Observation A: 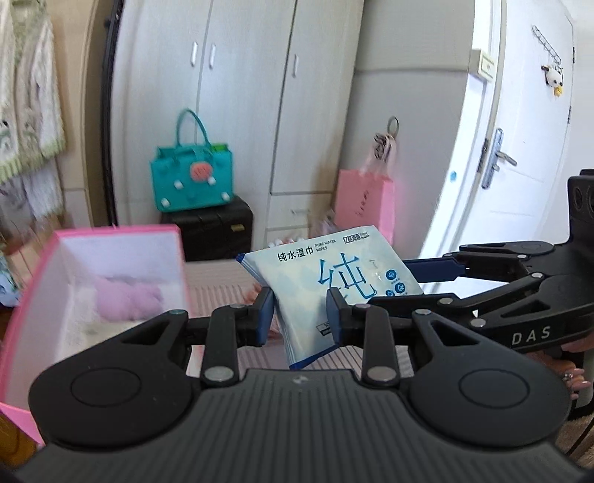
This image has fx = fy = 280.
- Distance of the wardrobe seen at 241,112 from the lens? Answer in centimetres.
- 104.8 cm
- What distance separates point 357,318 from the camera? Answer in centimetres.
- 10.7 cm
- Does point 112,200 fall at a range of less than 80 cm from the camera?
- nope
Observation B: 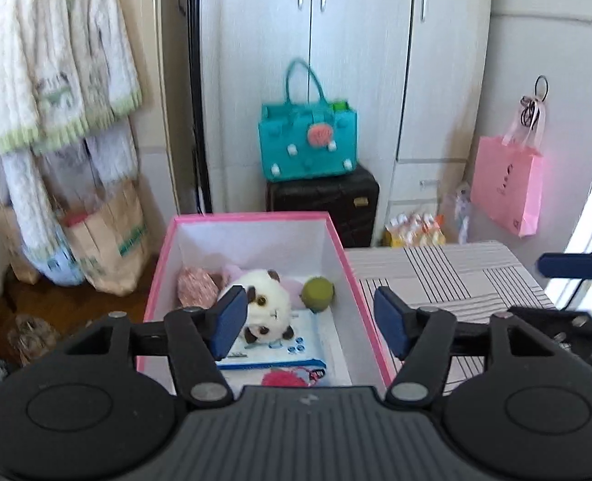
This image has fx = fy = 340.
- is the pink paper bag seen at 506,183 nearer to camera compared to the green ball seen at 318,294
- nope
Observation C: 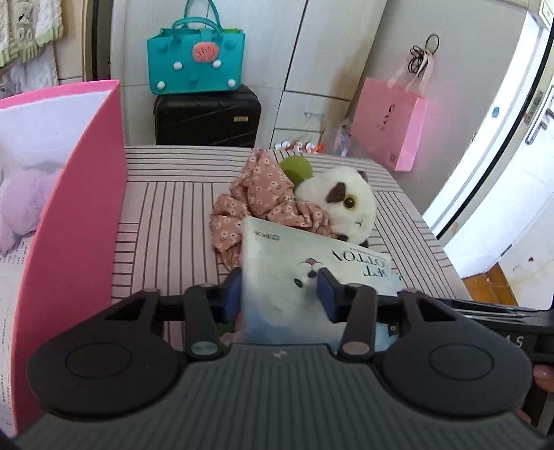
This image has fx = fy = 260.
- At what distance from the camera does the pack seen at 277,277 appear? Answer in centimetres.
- 15.0 cm
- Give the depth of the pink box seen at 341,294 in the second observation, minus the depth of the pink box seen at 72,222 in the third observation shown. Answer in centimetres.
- 28.8 cm
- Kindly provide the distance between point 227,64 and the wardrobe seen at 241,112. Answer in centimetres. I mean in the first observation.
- 21.1 cm
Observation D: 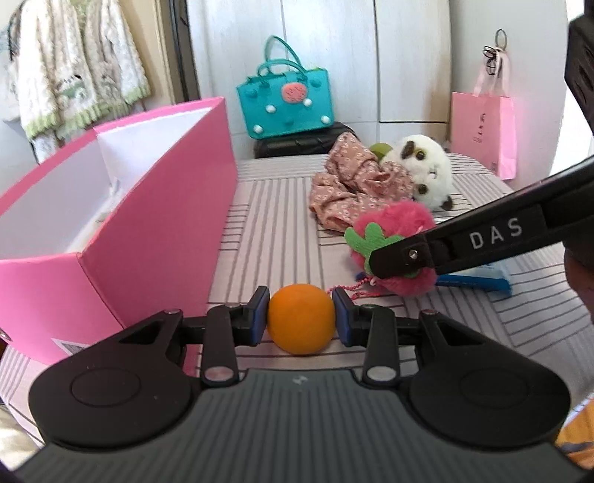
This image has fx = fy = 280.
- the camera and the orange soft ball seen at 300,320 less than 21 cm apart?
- yep
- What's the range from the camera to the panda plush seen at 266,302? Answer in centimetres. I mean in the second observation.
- 32.8 cm
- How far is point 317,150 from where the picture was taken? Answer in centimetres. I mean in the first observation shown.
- 128.6 cm
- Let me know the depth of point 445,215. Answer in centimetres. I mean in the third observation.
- 75.0 cm
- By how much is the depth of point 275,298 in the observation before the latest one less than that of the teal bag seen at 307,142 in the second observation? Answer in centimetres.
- 83.9 cm
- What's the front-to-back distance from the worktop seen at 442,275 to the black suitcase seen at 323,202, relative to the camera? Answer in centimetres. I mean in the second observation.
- 53.9 cm
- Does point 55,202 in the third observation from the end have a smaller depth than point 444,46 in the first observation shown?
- nope
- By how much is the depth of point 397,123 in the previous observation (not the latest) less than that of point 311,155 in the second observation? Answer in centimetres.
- 26.5 cm
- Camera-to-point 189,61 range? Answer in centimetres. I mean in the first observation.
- 85.8 cm
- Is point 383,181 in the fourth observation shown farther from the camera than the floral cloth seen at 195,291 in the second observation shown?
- nope
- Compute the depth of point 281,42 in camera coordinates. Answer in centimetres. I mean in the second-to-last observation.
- 83.3 cm
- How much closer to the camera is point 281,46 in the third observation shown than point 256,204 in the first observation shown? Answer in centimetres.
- 43.8 cm
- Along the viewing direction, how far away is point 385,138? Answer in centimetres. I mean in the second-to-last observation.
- 80.6 cm
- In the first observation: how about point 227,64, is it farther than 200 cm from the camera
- nope
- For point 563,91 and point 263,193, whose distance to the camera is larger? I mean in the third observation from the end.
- point 263,193
